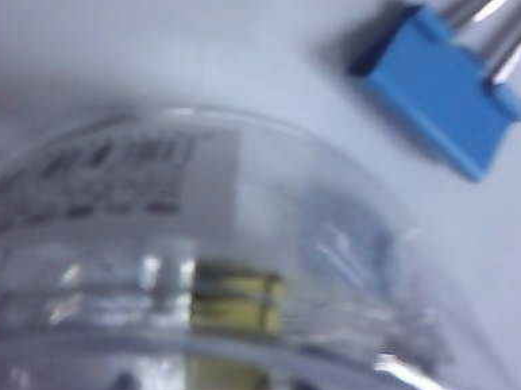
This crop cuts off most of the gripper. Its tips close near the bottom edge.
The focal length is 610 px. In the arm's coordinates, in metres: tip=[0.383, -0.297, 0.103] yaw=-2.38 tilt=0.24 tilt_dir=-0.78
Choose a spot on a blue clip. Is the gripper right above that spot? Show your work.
Blue clip: pixel (459, 104)
Going straight down, the gripper lands at: (229, 313)
Error right in the picture ≈ 0.036 m
Error up in the picture ≈ 0.043 m
Picture right, in the arm's axes = (cos(yaw), sin(yaw)) = (cos(-2.38), sin(-2.38)) = (-0.724, -0.690)
Picture up, in the arm's axes = (-sin(yaw), cos(yaw)) = (0.690, -0.724)
Move = error right × picture right + error up × picture up = 0.036 × (-0.724, -0.690) + 0.043 × (0.690, -0.724) = (0.004, -0.056) m
Goal = tip + move = (0.383, -0.297) + (0.004, -0.056) = (0.387, -0.353) m
Distance to move = √(0.004² + (-0.056)²) = 0.056 m
Lined up (within 0.02 m)? 0.056 ≥ 0.02, so no
